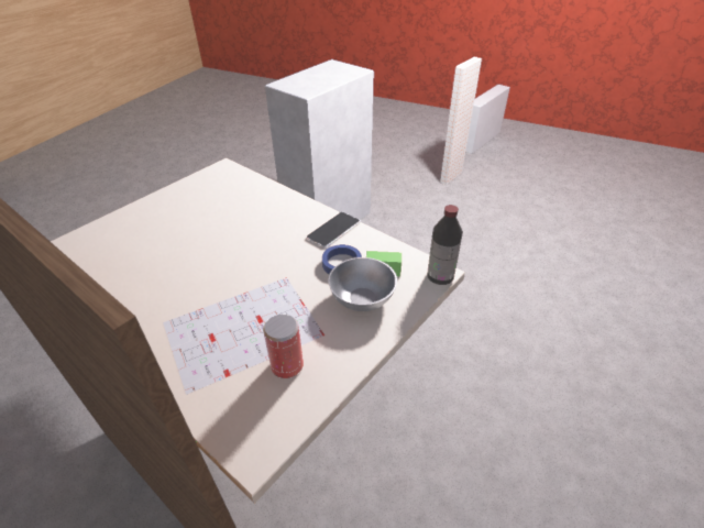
**Relative to the camera, is the phone at (x=332, y=230) nearer than the bottle at (x=444, y=248)? Answer in JSON.**
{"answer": false}

**Give me the depth of the bowl at (x=362, y=283). (Unit: cm) Answer in JSON.**
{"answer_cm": 108.9}

**At what distance from the camera does the spot at (x=196, y=278) appear in cm? Answer in JSON.**
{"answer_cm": 111.6}

**Can you estimate how far the bottle at (x=444, y=248) is from the can at (x=284, y=345) in cm? Answer in JSON.**
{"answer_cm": 42.4}

**Please report the distance between the lens and the can at (x=284, y=345). (Unit: cm) Answer in JSON.**
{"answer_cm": 82.8}

